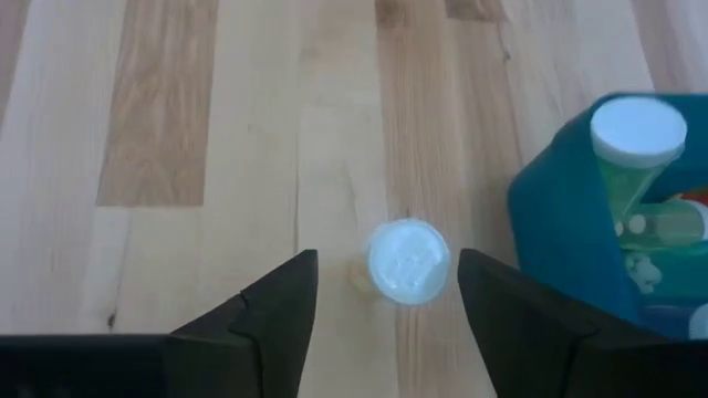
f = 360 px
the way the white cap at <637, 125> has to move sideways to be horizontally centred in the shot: left.
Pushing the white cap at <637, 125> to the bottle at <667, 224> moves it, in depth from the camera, farther
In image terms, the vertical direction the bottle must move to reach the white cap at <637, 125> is up.
